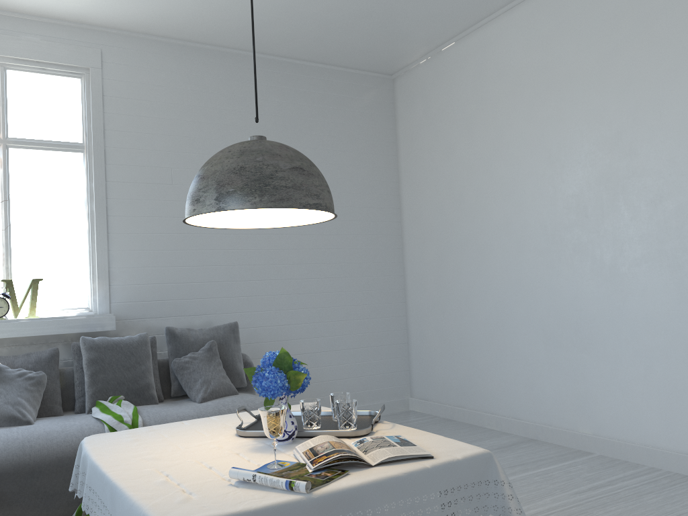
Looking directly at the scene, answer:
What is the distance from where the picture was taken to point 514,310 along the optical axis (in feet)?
16.9

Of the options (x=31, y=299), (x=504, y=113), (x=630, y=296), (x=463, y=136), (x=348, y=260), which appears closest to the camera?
(x=630, y=296)

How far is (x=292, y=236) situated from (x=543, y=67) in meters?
2.72

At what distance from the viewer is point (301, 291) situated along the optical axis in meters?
5.91

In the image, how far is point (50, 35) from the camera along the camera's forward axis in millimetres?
4926

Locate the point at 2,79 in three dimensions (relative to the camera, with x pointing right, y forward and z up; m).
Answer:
(-2.74, 4.77, 1.51)

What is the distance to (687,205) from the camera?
3.83 metres

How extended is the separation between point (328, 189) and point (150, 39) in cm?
387

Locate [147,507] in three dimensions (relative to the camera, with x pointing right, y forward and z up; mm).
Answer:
(-549, 1663, -667)

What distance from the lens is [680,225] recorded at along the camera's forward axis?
387 cm

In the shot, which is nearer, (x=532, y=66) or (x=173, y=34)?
(x=532, y=66)

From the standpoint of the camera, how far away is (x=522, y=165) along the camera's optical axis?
16.5ft

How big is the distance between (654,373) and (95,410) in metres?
3.84

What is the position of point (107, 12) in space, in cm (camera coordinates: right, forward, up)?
(-193, 486, 209)

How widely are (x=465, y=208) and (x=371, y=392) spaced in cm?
214

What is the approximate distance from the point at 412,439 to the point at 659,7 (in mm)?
3454

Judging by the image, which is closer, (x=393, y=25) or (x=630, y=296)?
(x=630, y=296)

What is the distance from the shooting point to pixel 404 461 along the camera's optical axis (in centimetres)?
198

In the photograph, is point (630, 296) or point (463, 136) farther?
point (463, 136)

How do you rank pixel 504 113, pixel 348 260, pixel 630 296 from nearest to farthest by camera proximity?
pixel 630 296
pixel 504 113
pixel 348 260

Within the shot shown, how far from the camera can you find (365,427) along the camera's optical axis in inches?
97.7

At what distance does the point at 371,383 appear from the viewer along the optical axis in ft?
20.5

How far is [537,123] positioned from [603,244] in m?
1.18
